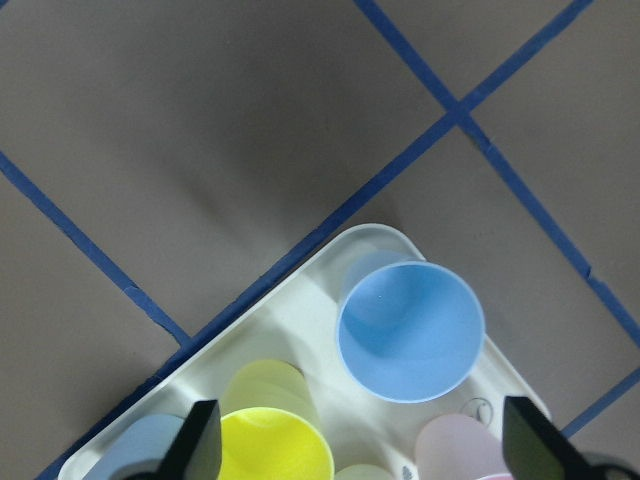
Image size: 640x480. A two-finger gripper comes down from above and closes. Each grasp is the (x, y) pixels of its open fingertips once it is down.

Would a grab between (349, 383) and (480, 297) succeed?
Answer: Yes

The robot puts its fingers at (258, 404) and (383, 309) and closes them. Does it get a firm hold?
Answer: No

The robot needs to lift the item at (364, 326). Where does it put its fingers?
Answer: [[327, 332], [440, 256]]

